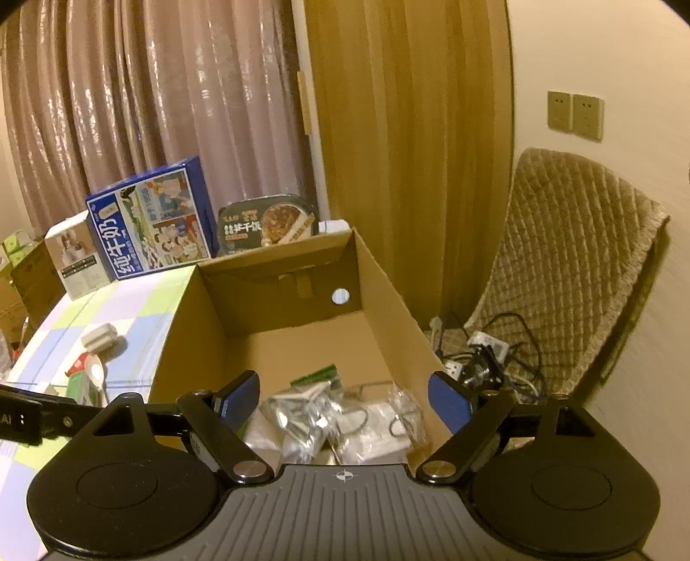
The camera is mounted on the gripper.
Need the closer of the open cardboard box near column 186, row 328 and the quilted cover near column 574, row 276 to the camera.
The open cardboard box
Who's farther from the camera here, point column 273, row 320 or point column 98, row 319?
Point column 98, row 319
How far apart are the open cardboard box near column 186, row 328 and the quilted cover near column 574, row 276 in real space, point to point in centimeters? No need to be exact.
About 64 centimetres
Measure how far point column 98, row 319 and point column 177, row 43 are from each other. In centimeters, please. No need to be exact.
About 136 centimetres
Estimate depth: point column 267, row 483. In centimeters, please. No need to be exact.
About 5 centimetres
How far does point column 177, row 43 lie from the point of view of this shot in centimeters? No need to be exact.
About 101 centimetres
